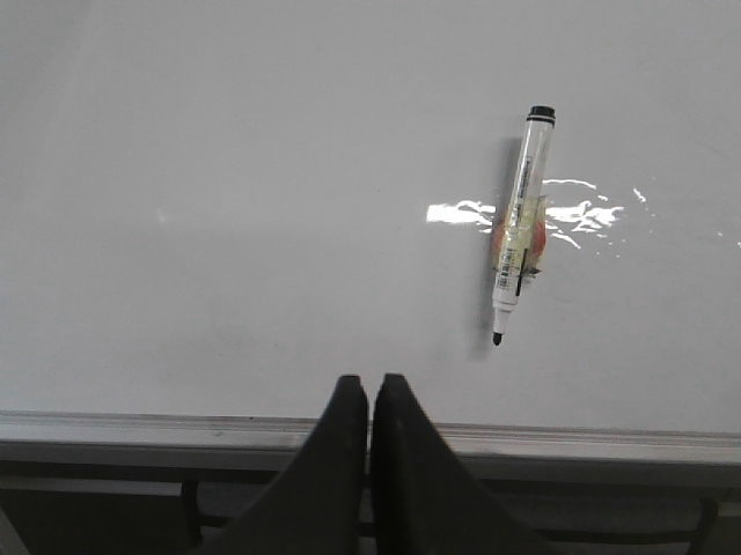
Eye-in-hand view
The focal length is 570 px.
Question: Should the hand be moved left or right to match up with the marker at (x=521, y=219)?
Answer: right

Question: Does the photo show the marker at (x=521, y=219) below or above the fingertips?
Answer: above

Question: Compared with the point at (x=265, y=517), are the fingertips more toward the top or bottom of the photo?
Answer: top

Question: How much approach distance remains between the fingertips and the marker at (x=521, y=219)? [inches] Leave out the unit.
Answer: 8.1

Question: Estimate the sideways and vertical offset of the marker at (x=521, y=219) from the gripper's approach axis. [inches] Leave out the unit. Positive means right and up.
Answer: (3.4, -0.8)

